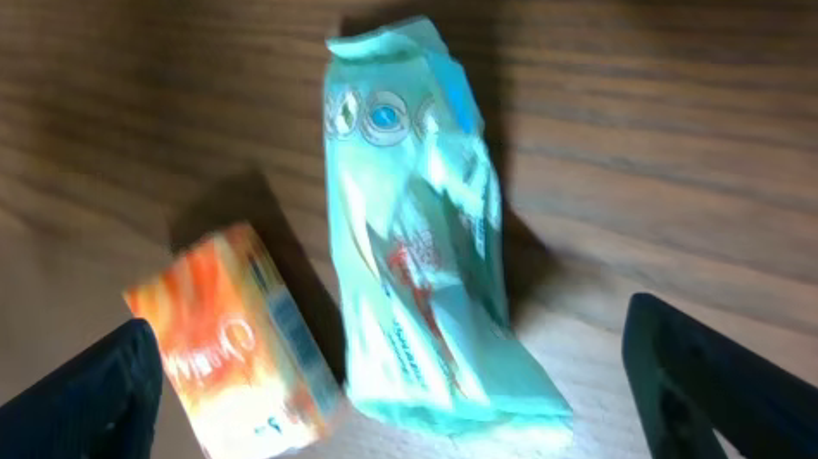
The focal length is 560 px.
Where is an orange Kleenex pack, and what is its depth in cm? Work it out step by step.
Pixel: (247, 371)
Opposite edges: (173, 384), (300, 318)
Apparent span = sqrt((300 - 173)^2 + (384 - 318)^2) = 143 px
True span ≈ 5.0 cm
Depth = focal length * true span / apparent span = 560 * 5.0 / 143 = 19.6 cm
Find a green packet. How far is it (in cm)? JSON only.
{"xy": [446, 378], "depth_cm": 14.5}
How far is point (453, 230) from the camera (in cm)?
15.3
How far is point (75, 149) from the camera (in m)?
0.240
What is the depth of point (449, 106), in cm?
14.0
